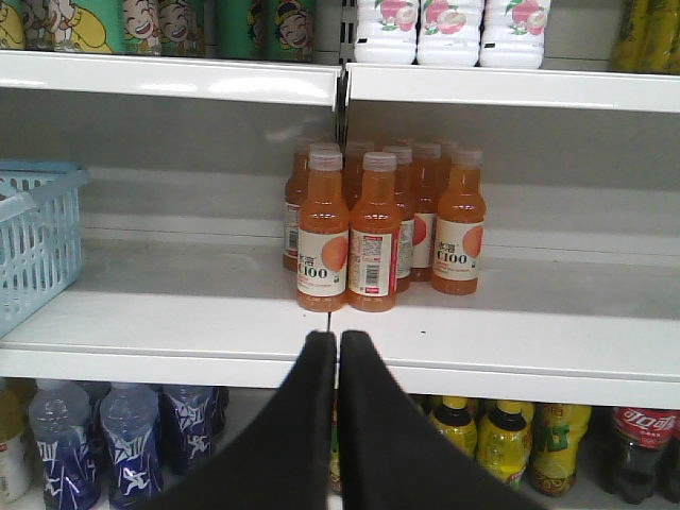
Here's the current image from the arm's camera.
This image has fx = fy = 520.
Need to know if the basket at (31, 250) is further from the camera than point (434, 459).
Yes.
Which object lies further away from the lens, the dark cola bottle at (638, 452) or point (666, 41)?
The dark cola bottle at (638, 452).
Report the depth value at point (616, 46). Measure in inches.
~29.7 in.
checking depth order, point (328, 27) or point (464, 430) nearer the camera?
Point (464, 430).
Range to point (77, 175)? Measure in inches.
~26.0 in.
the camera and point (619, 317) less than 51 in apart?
Yes.
